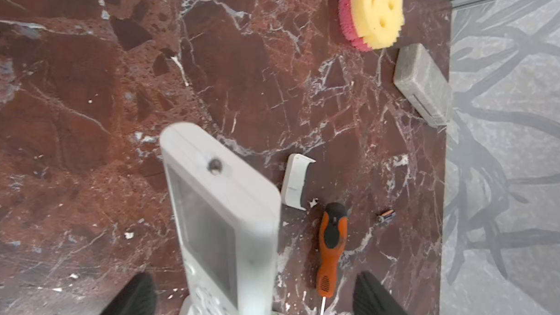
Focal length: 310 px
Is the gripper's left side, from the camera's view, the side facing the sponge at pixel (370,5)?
No
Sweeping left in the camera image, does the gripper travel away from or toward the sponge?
Away from
